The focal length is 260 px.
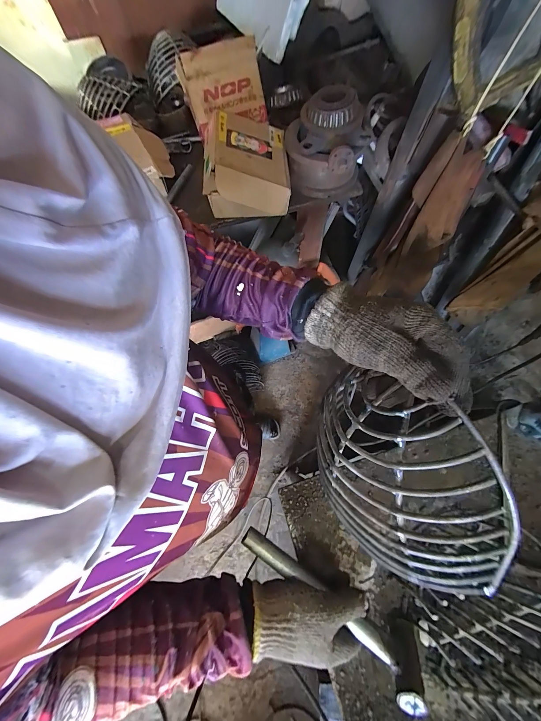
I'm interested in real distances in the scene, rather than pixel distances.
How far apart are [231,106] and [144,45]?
796 mm

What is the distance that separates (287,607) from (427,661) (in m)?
0.222

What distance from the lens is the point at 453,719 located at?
0.320 metres

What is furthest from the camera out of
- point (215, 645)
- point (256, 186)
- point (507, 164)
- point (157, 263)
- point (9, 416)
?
point (507, 164)

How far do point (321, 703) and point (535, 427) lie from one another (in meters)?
1.142

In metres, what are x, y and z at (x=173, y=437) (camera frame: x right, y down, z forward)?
(-0.088, 0.070, 0.241)

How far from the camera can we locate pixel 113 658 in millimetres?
248

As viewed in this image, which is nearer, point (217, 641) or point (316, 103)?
point (217, 641)

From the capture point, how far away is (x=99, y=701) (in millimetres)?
234

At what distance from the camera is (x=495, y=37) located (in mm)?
739

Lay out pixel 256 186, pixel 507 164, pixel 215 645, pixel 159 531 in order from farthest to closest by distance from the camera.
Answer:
pixel 507 164
pixel 256 186
pixel 215 645
pixel 159 531

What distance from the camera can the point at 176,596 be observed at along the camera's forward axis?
0.298m

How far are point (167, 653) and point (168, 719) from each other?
3.987 ft

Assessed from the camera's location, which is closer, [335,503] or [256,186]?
[335,503]

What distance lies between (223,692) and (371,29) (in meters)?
2.431

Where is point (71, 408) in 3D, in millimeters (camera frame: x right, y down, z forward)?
(-119, 29, 158)

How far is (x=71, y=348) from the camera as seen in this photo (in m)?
0.147

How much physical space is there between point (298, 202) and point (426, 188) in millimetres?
355

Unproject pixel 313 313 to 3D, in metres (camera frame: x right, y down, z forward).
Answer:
(0.042, -0.045, 0.254)

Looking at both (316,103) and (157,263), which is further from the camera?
(316,103)

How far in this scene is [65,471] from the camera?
159 mm

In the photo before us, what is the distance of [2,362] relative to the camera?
133 millimetres

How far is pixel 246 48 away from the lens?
2.312ft
